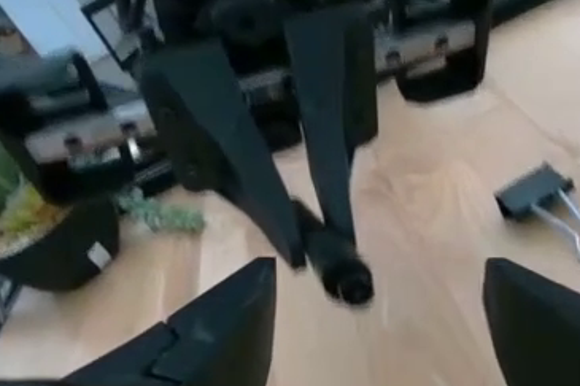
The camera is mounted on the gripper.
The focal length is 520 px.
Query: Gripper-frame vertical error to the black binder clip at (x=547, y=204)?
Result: Down: 3.8cm.
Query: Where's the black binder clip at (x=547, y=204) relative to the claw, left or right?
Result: Right.
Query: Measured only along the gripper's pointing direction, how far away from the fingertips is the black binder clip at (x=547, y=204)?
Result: About 13.5cm.
